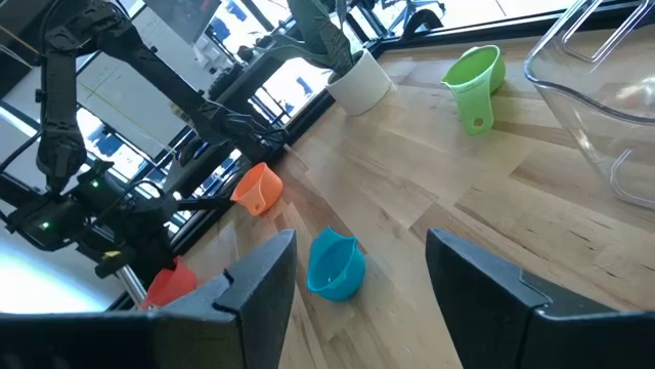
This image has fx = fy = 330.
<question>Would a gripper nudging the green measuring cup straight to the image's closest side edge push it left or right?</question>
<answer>right</answer>
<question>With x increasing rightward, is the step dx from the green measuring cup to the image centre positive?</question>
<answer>no</answer>
